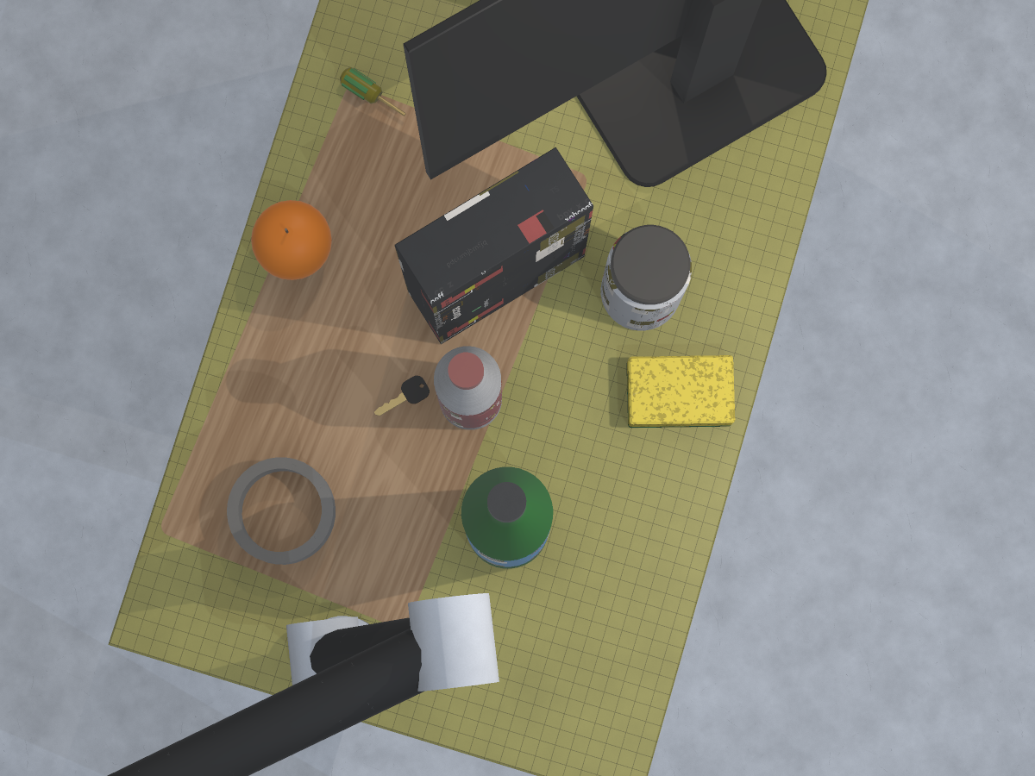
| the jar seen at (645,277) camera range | 5.3 feet |
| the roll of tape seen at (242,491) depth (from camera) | 5.6 feet |
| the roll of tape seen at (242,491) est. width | 0.3 feet |
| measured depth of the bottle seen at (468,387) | 5.2 feet |
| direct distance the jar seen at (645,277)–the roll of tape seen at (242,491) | 1.4 feet |
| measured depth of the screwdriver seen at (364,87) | 5.8 feet |
